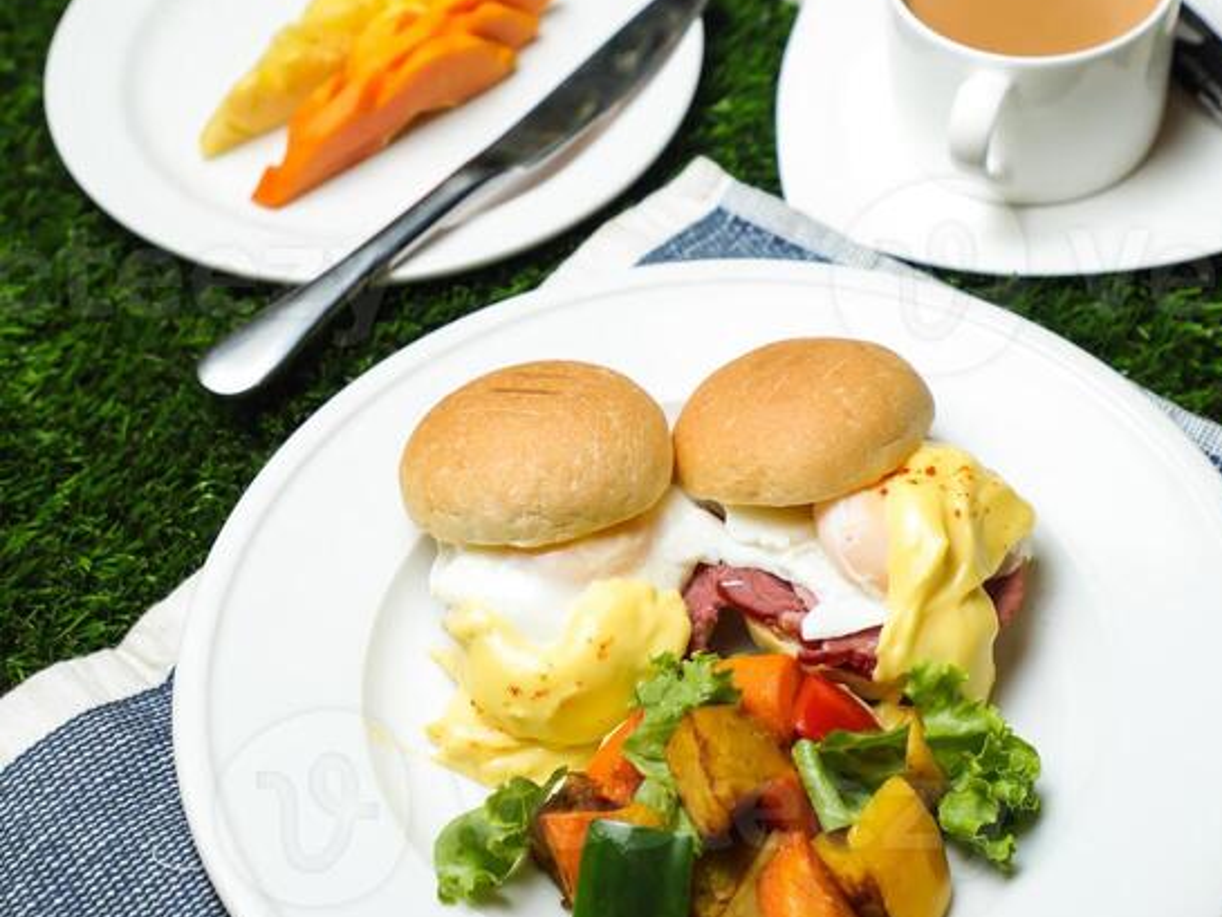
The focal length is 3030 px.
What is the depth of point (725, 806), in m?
0.709
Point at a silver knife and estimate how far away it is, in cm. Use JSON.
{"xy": [449, 193], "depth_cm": 88.6}
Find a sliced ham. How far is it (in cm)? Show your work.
Pixel: (794, 606)
Edges: (687, 606), (1010, 619)
Size in pixels = √((1010 - 687)² + (619 - 606)²) = 323 px
Actual size ≈ 8.1 cm
Distance from the camera = focal length × actual size / size in pixels = 3030 × 8.1 / 323 = 76.0 cm
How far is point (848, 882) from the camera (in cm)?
71.0
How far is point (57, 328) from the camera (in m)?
0.884
